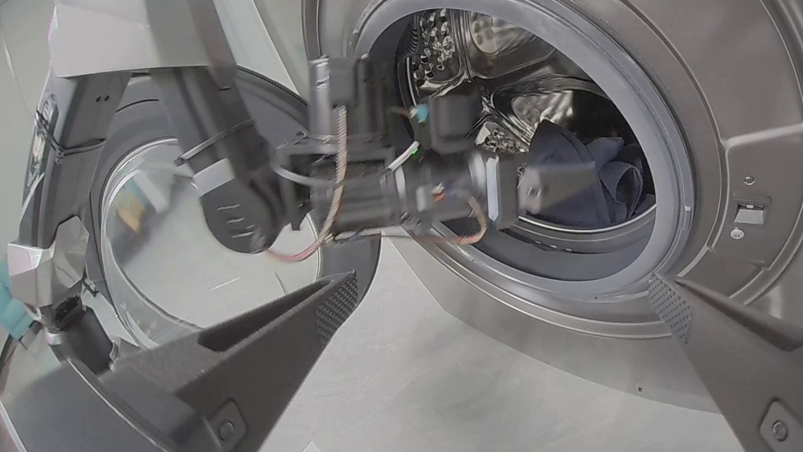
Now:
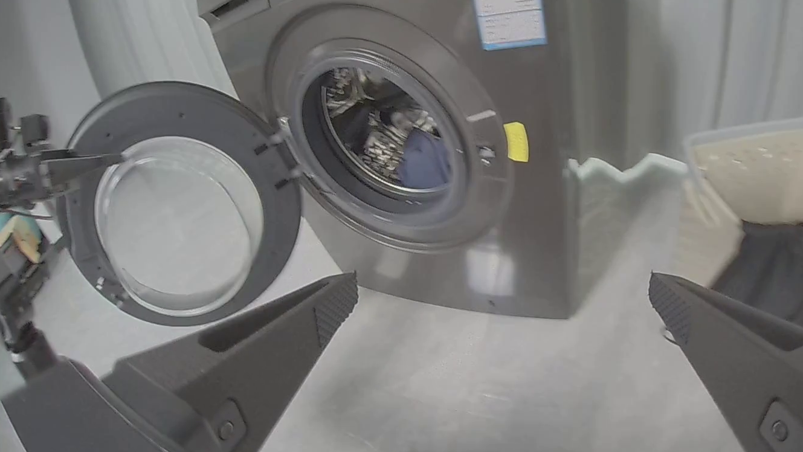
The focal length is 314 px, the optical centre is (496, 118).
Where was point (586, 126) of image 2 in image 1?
hidden
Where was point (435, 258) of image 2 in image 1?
[571, 332]
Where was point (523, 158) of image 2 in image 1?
out of view
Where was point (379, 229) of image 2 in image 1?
[489, 279]
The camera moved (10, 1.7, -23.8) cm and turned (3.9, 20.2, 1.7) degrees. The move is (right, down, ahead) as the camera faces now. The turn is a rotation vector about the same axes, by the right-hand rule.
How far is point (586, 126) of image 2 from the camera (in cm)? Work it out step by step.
In image 1: hidden, so can't triangulate
Depth ~ 97.7 cm
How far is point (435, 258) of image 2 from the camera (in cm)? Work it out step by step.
In image 1: (571, 332)
Lens distortion: too large to triangulate
Depth ~ 57.0 cm
